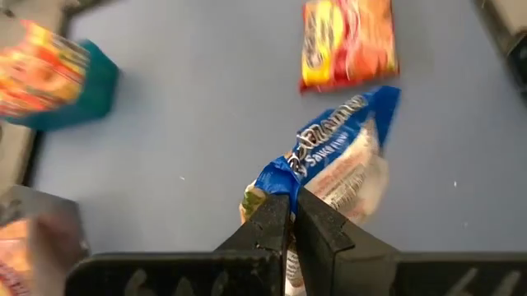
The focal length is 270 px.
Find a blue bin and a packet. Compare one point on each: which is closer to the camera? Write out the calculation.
Blue bin: at (90, 107), depth ≈ 43.1 cm
Packet: at (348, 50), depth ≈ 30.2 cm
Compare the depths: 30.2 < 43.1
Answer: packet
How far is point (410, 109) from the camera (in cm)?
29.0
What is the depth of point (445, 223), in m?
0.247
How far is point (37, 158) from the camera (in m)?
0.494
